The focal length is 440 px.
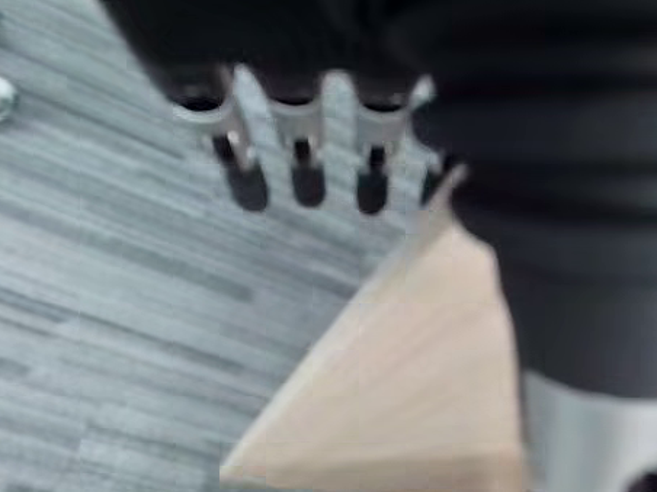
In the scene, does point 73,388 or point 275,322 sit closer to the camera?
point 73,388

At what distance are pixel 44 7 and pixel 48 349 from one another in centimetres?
65.8

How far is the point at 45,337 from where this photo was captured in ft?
1.915

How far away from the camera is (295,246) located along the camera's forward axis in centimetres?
77.1

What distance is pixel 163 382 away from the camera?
0.594 meters

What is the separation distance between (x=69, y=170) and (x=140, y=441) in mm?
428

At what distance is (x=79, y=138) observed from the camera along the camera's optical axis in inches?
29.97

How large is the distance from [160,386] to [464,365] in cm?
55.8

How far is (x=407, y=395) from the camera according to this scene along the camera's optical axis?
0.554ft

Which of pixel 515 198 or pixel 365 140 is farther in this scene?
pixel 365 140

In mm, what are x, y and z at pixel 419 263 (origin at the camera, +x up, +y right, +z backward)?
(-3, 17, -80)

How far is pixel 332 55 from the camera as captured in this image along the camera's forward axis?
64 mm

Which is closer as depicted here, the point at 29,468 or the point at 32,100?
the point at 29,468

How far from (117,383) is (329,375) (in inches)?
20.14

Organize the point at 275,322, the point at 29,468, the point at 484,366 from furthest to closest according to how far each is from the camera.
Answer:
the point at 275,322
the point at 29,468
the point at 484,366

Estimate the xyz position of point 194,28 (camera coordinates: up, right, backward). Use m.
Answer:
(0.031, -0.019, -0.068)

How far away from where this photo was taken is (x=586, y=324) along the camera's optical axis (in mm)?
45

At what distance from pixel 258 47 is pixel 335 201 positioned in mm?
783

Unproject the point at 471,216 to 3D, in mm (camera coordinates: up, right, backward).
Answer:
(4, 18, -54)

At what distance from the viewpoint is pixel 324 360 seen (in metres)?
0.160

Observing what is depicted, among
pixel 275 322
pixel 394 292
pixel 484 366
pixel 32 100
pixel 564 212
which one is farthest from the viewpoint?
pixel 32 100

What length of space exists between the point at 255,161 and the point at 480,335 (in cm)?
11.2

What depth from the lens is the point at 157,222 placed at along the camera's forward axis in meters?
0.720
